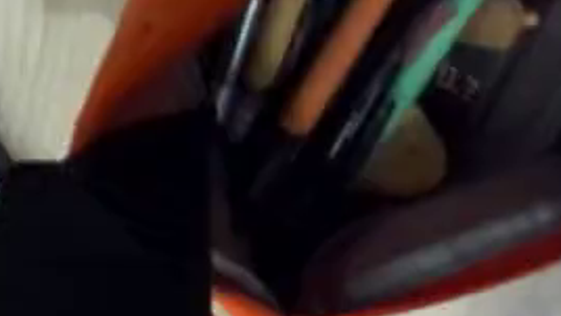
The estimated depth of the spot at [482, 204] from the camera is 22 cm.
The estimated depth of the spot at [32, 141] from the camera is 27 cm.
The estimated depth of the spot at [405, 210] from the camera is 23 cm.
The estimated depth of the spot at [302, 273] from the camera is 23 cm.
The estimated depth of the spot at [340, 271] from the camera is 23 cm.
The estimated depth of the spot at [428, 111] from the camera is 25 cm.
